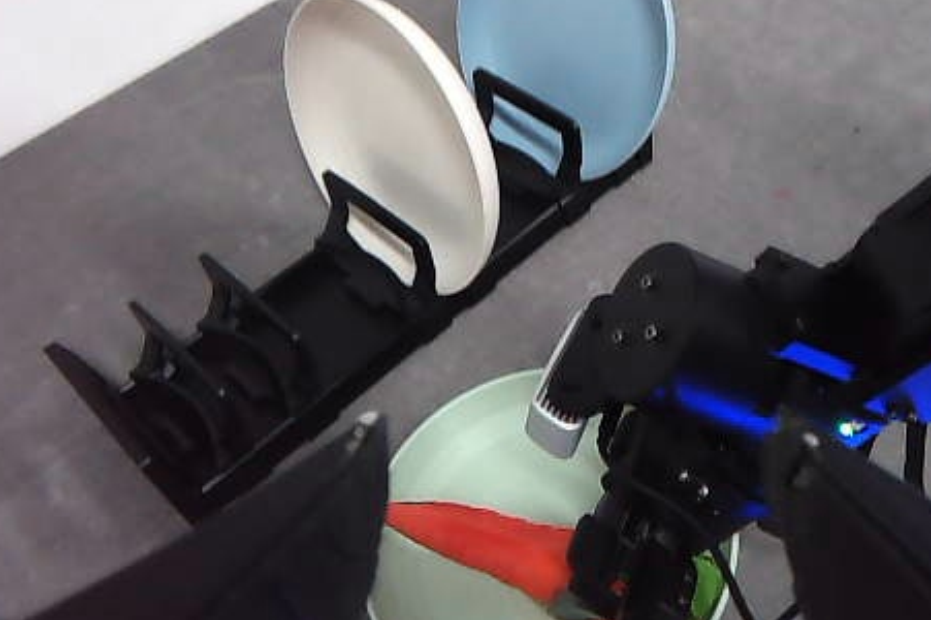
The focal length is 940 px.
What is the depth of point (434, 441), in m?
0.550
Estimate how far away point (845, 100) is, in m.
0.746
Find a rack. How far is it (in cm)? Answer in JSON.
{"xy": [279, 346], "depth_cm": 60.2}
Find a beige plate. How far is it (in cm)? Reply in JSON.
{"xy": [391, 137], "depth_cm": 61.8}
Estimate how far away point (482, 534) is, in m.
0.513
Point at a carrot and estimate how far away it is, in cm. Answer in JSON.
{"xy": [486, 534], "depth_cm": 51.3}
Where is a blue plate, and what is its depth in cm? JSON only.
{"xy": [568, 13], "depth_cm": 67.2}
